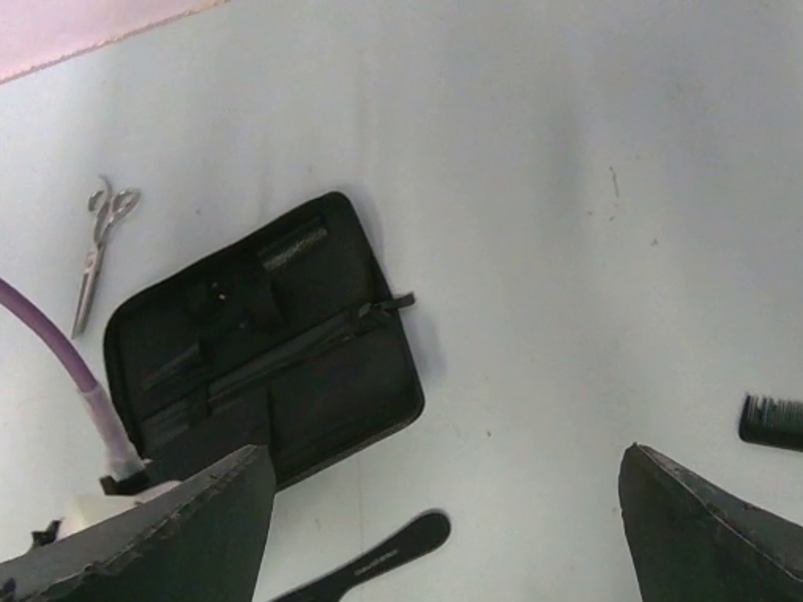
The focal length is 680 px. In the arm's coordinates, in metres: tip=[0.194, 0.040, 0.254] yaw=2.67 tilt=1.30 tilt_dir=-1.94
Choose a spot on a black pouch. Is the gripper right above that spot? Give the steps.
Black pouch: pixel (257, 355)
Going straight down, the gripper lands at: (598, 581)
Error right in the picture ≈ -0.222 m
Error up in the picture ≈ 0.161 m
Picture right, in the arm's axes = (cos(yaw), sin(yaw)) = (cos(2.67), sin(2.67)) = (-0.891, 0.454)
Picture up, in the arm's axes = (-sin(yaw), cos(yaw)) = (-0.454, -0.891)
Move = error right × picture right + error up × picture up = -0.222 × (-0.891, 0.454) + 0.161 × (-0.454, -0.891) = (0.125, -0.244) m
New position = tip + move = (0.194, 0.040) + (0.125, -0.244) = (0.319, -0.204) m
Length of the move = √(0.125² + (-0.244)²) = 0.274 m
Lined up (within 0.02 m)? 0.274 ≥ 0.02, so no
